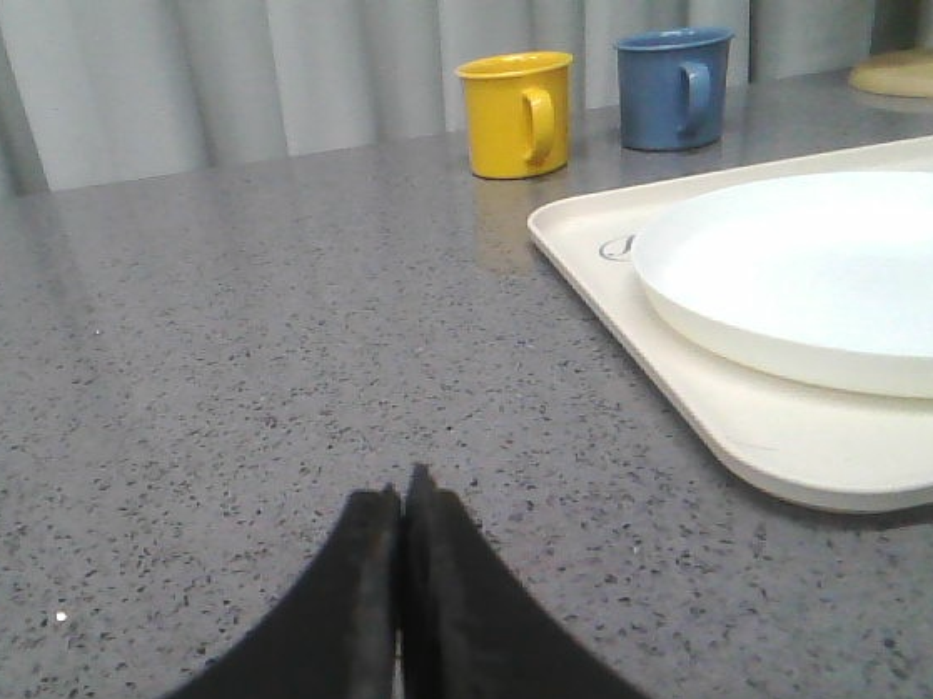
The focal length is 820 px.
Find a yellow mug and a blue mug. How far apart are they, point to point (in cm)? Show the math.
Yellow mug: pixel (514, 90), depth ≈ 50.6 cm
Blue mug: pixel (670, 70), depth ≈ 52.0 cm
Difference across the image ≈ 10.1 cm
Depth difference = 52.0 − 50.6 = 1.4 cm
Straight-line distance = √(difference across the image² + depth difference²) = √(10.1² + 1.4²) = 10.2 cm
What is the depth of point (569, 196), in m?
0.492
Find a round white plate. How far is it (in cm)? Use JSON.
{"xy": [803, 276], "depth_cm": 34.1}
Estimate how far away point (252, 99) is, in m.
0.672
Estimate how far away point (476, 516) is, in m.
0.234
